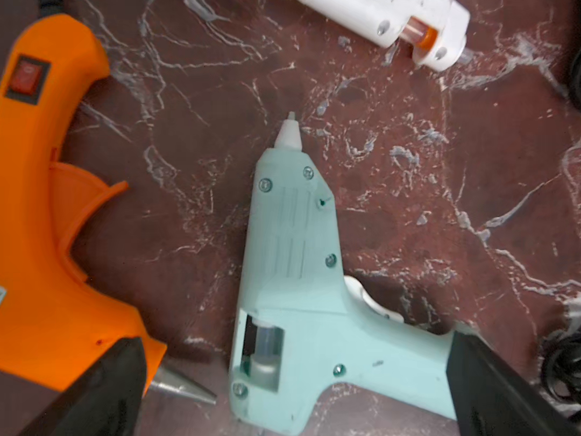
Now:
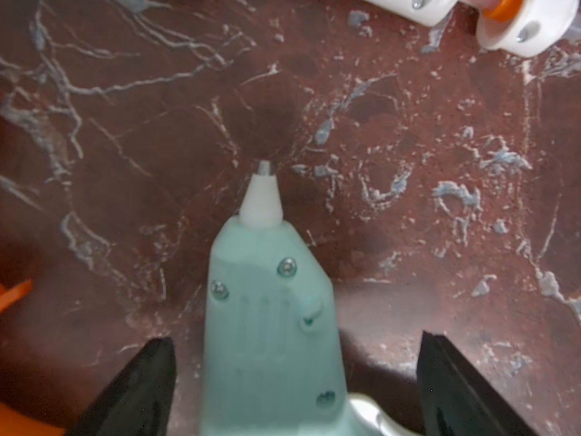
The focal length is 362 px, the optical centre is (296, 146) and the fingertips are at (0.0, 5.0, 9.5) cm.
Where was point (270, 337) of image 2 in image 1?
[298, 214]
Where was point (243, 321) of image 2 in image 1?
[282, 204]
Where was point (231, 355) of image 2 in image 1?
[273, 227]
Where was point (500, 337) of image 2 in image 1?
[435, 255]
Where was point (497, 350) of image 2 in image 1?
[435, 264]
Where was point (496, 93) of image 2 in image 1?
[425, 95]
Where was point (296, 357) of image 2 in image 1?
[314, 228]
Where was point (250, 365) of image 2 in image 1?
[285, 233]
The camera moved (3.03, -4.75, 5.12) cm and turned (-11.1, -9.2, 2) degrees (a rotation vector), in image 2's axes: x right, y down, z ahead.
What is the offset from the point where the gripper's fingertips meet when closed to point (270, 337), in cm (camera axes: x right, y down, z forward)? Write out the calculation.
Same point in image 1: (298, 214)
Lens distortion: small
With the camera's turn undone = (298, 214) rotated by (11.1, 9.2, -2) degrees = (357, 142)
Shift in y = 142 - 337 = -195 px
Pixels from centre = 142 - 146 = -4 px
Depth = (focal length * move down - pixels from centre * move ahead) / shift = (362 * (-4.75) - (-4) * 5.12) / (-195) = (-1719.5 - (-20.48)) / (-195) = -1699.02 / (-195) = 8.7 cm
Right of the camera ~ -0.6 cm
Down from the camera ~ 4.3 cm
Offset = (right, down, depth) - fingertips = (-0.6, 4.3, 8.7) - (0.0, 5.0, 9.5) = (-0.6, -0.7, -0.8) cm
Between the fingers? maybe
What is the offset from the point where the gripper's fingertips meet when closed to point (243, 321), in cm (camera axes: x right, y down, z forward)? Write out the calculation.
Same point in image 1: (282, 204)
Lens distortion: small
With the camera's turn undone = (282, 204) rotated by (11.1, 9.2, -2) degrees = (341, 133)
Shift in y = 133 - 321 = -188 px
Pixels from centre = 133 - 146 = -13 px
Depth = (focal length * move down - pixels from centre * move ahead) / shift = (362 * (-4.75) - (-13) * 5.12) / (-188) = (-1719.5 - (-66.56)) / (-188) = -1652.94 / (-188) = 8.8 cm
Right of the camera ~ -1.3 cm
Down from the camera ~ 4.0 cm
Offset = (right, down, depth) - fingertips = (-1.3, 4.0, 8.8) - (0.0, 5.0, 9.5) = (-1.3, -1.0, -0.7) cm
Between the fingers? maybe
